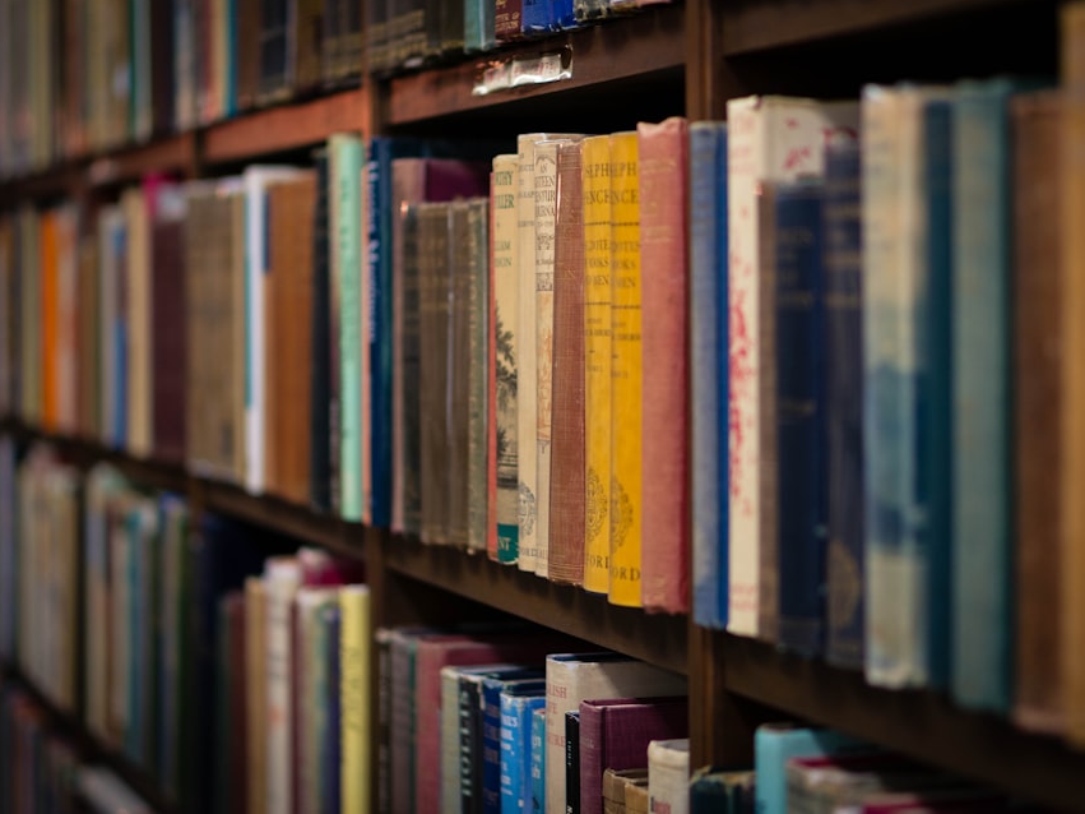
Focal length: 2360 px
How long do you think the teal book spine located at (981, 396) is?
Answer: 0.208 m
How long is the pink book spine located at (663, 362) from one end to the other?
Answer: 0.198 m
i need the depth for the brown book spine located at (1037, 407)
Answer: 0.768 m
What is the real-world size of the yellow book spine located at (625, 374) at its longest?
Answer: 0.196 m
